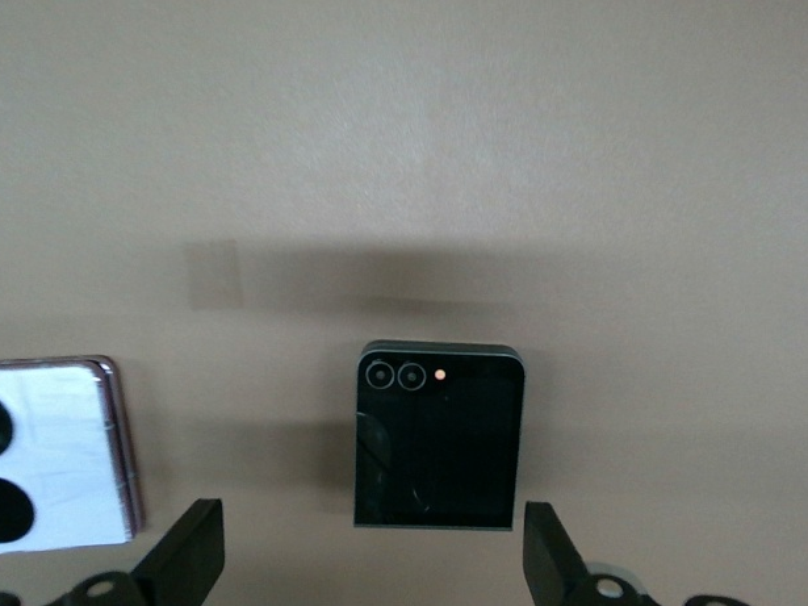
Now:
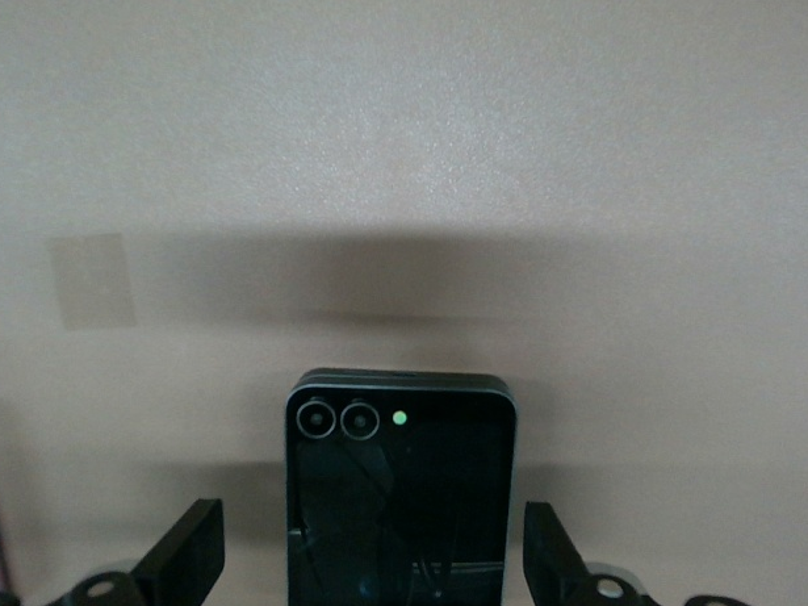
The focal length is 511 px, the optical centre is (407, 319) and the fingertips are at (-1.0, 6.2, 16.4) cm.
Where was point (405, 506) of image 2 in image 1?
[445, 438]
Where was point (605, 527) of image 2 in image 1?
[596, 466]
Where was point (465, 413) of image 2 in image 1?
[489, 369]
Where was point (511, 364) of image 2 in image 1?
[521, 337]
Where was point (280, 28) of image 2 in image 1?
[355, 91]
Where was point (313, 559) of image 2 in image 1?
[375, 479]
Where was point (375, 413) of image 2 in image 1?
[422, 371]
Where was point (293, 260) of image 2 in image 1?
[361, 260]
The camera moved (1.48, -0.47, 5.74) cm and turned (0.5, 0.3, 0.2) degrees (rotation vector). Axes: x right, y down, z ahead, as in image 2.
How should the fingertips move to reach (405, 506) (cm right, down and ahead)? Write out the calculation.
Match in image 1: (445, 438)
Lens distortion: small
With the camera's turn undone = (445, 438) rotated by (-0.5, -0.3, -0.2) degrees = (443, 443)
Parallax in y = 443 - 506 = -63 px
Pixels from centre = 443 - 319 = 124 px
Depth = (focal length × move down - pixels from centre × move ahead) / parallax = (511 × (-0.47) - 124 × 5.74) / (-63) = (-240.17 - 711.76) / (-63) = -951.93 / (-63) = 15.1 cm
Right of the camera = (x - centre x) × depth / focal length = (405 - 407) × 15.1 / 511 = -0.1 cm
Down from the camera = (y - centre y) × depth / focal length = (506 - 319) × 15.1 / 511 = 5.5 cm
From the fingertips = (right, down, depth) - fingertips = (-0.1, 5.5, 15.1) - (-1.0, 6.2, 16.4) = (0.9, -0.7, -1.3) cm
Is that point where the fingertips would close? yes
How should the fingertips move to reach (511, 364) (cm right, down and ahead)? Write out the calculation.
Match in image 1: (521, 337)
Lens distortion: small
With the camera's turn undone = (521, 337) rotated by (-0.5, -0.3, -0.2) degrees = (518, 341)
Parallax in y = 341 - 364 = -23 px
Pixels from centre = 341 - 319 = 22 px
Depth = (focal length × move down - pixels from centre × move ahead) / parallax = (511 × (-0.47) - 22 × 5.74) / (-23) = (-240.17 - 126.28) / (-23) = -366.45 / (-23) = 15.9 cm
Right of the camera = (x - centre x) × depth / focal length = (511 - 407) × 15.9 / 511 = 3.2 cm
Down from the camera = (y - centre y) × depth / focal length = (364 - 319) × 15.9 / 511 = 1.4 cm
From the fingertips = (right, down, depth) - fingertips = (3.2, 1.4, 15.9) - (-1.0, 6.2, 16.4) = (4.2, -4.8, -0.5) cm
Is that point where the fingertips would close? no
